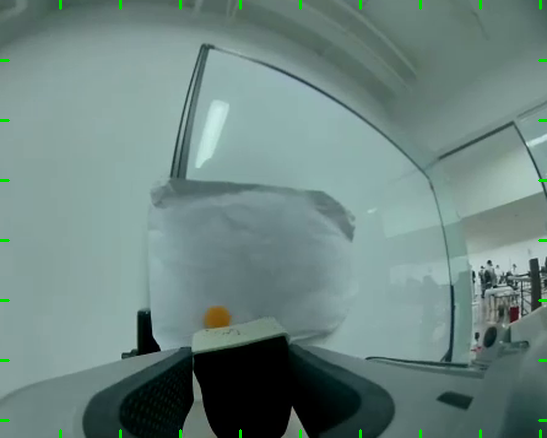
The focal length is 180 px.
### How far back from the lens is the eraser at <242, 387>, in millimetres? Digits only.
80

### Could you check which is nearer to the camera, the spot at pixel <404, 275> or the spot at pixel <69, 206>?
spot at pixel <69, 206>

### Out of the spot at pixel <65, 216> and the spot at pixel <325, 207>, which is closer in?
spot at pixel <65, 216>

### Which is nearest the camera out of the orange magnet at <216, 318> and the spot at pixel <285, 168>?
orange magnet at <216, 318>

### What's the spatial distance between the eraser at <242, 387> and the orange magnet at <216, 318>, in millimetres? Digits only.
112

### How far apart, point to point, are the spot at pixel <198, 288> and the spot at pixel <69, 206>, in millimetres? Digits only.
192

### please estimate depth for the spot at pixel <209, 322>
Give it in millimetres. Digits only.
176

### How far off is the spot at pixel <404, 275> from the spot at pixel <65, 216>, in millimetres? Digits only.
683

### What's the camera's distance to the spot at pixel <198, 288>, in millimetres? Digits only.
186

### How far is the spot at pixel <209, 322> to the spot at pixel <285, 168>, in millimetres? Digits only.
264

